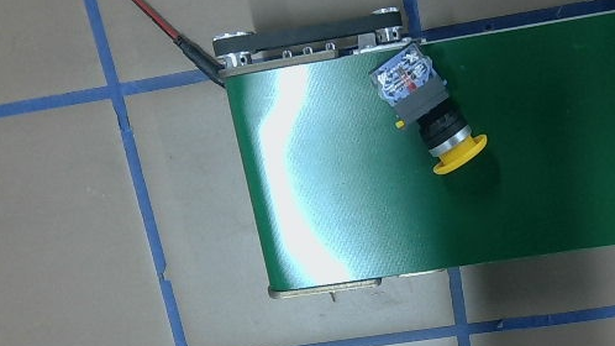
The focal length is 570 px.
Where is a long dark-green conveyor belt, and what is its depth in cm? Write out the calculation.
Pixel: (352, 203)
Edge pixels: (504, 31), (541, 253)
Size in pixels = √((541 - 504)² + (253 - 31)²) = 225 px
Real size ≈ 14.6 cm
Depth = focal length × real size / size in pixels = 570 × 14.6 / 225 = 37.0 cm
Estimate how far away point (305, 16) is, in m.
0.427
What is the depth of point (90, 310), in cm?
49.1
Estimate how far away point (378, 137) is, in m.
0.371
